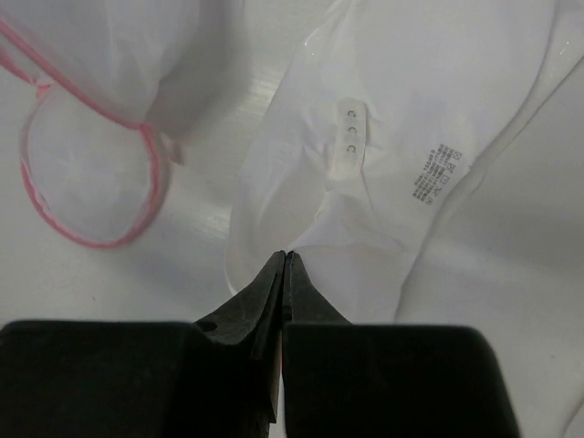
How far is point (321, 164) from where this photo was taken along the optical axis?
26.9 centimetres

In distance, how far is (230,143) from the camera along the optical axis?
0.29 meters

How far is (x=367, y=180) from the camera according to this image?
254 millimetres

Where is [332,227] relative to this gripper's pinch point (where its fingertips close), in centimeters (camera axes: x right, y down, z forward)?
(2.8, -1.1, 9.8)

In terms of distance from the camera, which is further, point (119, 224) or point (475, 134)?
point (119, 224)

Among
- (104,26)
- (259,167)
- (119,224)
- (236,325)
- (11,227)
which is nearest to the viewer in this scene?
(236,325)

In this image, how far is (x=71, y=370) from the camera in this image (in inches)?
1.23

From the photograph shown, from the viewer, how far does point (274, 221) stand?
29.0 centimetres

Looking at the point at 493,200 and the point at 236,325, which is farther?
the point at 493,200

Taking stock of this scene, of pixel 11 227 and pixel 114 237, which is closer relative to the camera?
pixel 114 237

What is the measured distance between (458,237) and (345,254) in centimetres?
8.3

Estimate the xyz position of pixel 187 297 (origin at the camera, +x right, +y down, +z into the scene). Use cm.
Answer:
(-10.2, 7.3, 32.7)

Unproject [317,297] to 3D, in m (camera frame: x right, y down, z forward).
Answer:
(0.005, 0.021, 0.095)

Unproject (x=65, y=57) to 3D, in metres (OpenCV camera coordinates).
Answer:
(-0.142, -0.096, 0.215)

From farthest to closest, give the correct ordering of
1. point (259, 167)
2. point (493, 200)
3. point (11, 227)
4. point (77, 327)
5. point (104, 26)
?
point (11, 227) → point (259, 167) → point (493, 200) → point (104, 26) → point (77, 327)

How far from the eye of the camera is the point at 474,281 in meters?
0.26

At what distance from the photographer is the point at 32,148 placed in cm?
35.0

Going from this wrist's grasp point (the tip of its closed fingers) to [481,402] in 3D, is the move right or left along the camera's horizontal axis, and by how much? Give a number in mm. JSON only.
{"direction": "right", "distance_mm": 20}

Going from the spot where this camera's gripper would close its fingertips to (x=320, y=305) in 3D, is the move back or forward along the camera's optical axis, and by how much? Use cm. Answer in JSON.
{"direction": "back", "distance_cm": 5.9}

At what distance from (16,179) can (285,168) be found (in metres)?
0.29

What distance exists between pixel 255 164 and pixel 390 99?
0.11 metres

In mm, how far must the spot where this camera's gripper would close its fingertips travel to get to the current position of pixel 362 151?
131

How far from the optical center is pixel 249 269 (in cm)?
30.1

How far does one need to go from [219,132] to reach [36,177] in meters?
0.21

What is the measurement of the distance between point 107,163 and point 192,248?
112 mm

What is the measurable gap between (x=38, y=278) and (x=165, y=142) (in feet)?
0.70

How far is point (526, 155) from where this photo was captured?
239 millimetres
